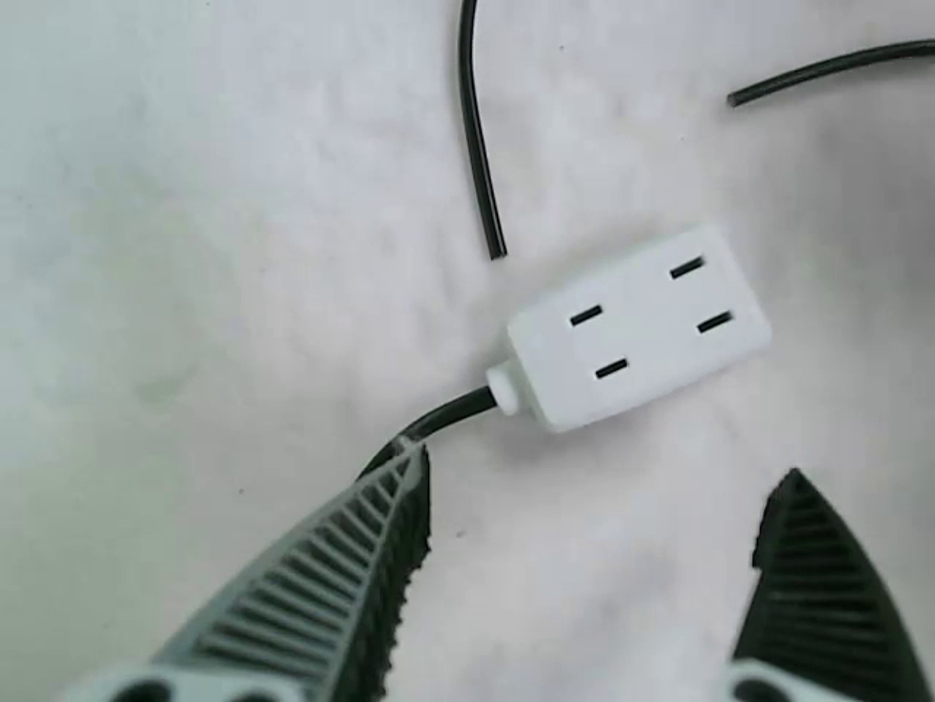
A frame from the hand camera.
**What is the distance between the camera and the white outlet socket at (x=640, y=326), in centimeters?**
13.1 centimeters

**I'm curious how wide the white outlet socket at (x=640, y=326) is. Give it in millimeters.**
29 millimeters

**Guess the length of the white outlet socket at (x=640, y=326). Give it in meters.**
0.055 meters

